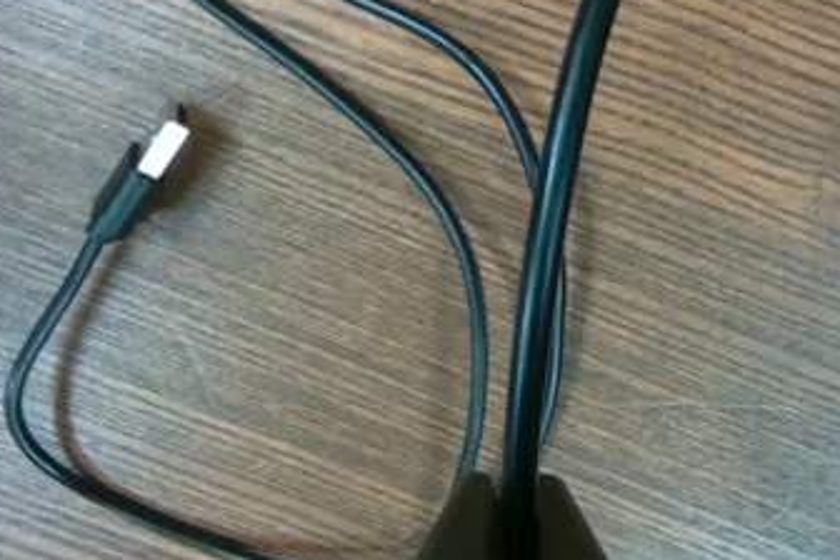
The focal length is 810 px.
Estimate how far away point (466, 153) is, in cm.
16.9
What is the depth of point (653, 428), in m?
0.179
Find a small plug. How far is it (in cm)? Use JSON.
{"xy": [126, 196], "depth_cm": 16.1}
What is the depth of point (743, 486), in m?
0.181
